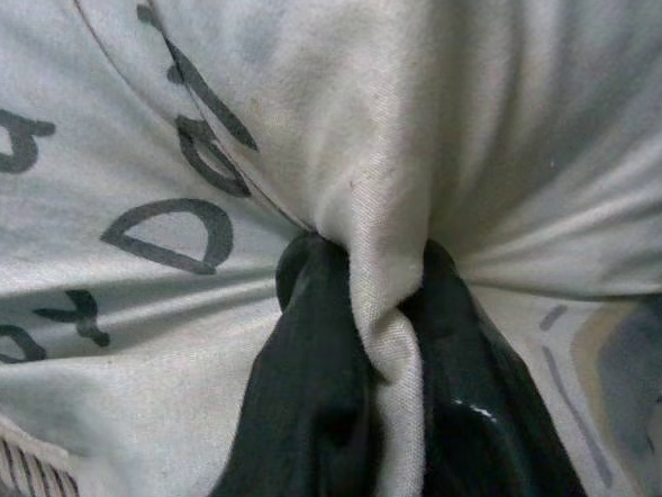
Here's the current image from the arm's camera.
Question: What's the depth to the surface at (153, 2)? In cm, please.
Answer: About 7.4 cm

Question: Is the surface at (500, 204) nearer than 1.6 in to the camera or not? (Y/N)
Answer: N

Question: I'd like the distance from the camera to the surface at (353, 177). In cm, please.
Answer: About 6.5 cm

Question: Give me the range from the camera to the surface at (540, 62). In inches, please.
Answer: About 2.9 in

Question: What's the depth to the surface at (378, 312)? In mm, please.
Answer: About 64 mm

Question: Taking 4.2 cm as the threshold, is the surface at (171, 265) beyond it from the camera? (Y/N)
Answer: Y

